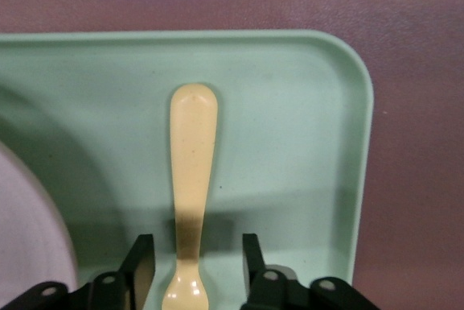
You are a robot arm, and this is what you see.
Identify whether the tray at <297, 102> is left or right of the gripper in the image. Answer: right
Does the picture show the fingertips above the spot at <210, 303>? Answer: yes
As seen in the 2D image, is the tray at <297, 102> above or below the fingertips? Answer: above
